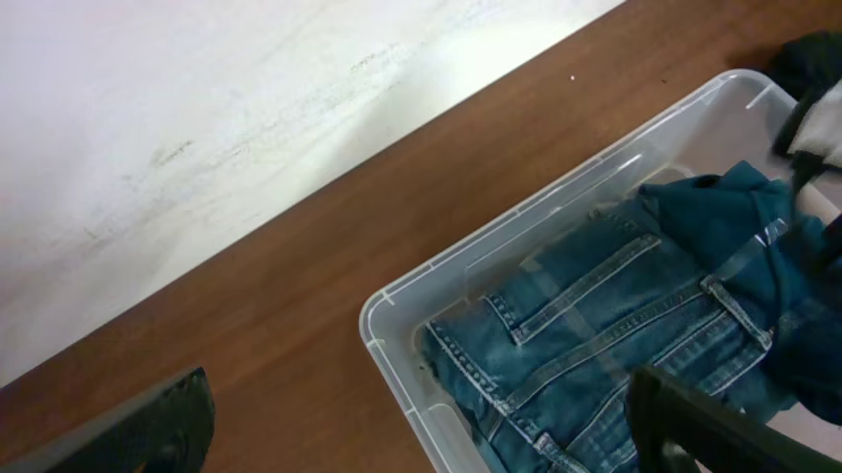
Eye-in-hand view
Input: Should the jaws be shifted right to match up with the container at <715, 130>?
Output: Yes
Input: is the garment at <619, 301> left of the jaws
Output: No
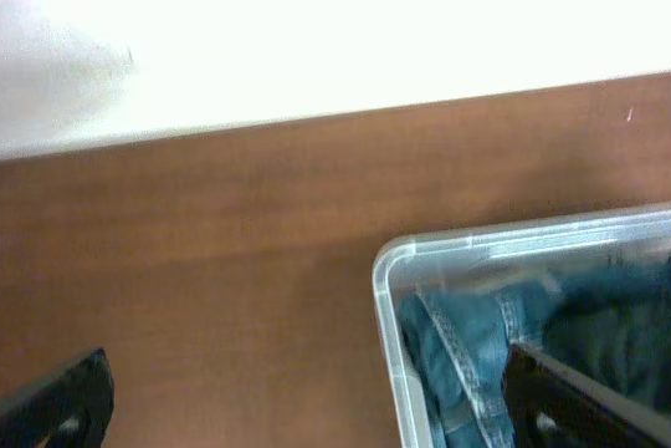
Input: Should the jaws be shifted right to match up with the container at <426, 260>?
Output: Yes
Input: is the blue garment at <462, 325> left of the jaws
Output: No
